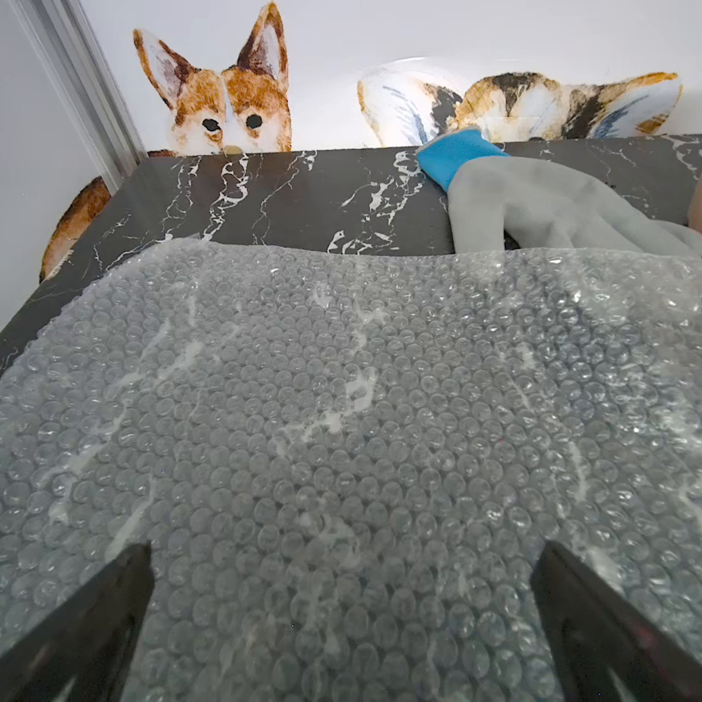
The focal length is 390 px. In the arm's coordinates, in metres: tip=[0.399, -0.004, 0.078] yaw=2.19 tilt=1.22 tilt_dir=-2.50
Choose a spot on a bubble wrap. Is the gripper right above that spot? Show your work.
Bubble wrap: pixel (345, 427)
Going straight down, the gripper lands at: (358, 619)
Error right in the picture ≈ -0.005 m
Error up in the picture ≈ 0.072 m
Picture right, in the arm's axes = (cos(yaw), sin(yaw)) = (cos(2.19), sin(2.19)) = (-0.580, 0.814)
Picture up, in the arm's axes = (-sin(yaw), cos(yaw)) = (-0.814, -0.580)
Move = error right × picture right + error up × picture up = -0.005 × (-0.580, 0.814) + 0.072 × (-0.814, -0.580) = (-0.056, -0.046) m
Goal = tip + move = (0.399, -0.004) + (-0.056, -0.046) = (0.343, -0.050) m
Length of the move = √((-0.056)² + (-0.046)²) = 0.072 m
Lined up (within 0.02 m)? 0.072 ≥ 0.02, so no
